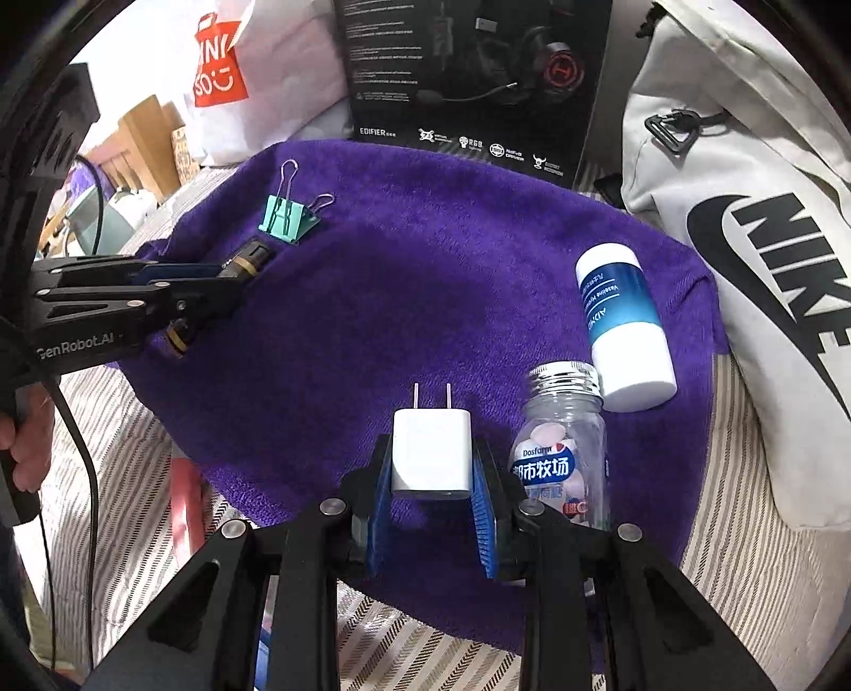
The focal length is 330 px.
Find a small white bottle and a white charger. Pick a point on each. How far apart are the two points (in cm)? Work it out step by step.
Small white bottle: pixel (631, 353), depth ≈ 11.2 cm
White charger: pixel (432, 440), depth ≈ 10.4 cm
Offset across the image ≈ 8.3 cm
Depth offset = 11.2 − 10.4 = 0.8 cm
Straight-line distance = √(offset across the image² + depth offset²) = √(8.3² + 0.8²) = 8.3 cm
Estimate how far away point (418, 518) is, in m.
0.115
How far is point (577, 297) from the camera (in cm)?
16.1
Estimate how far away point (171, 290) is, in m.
0.104
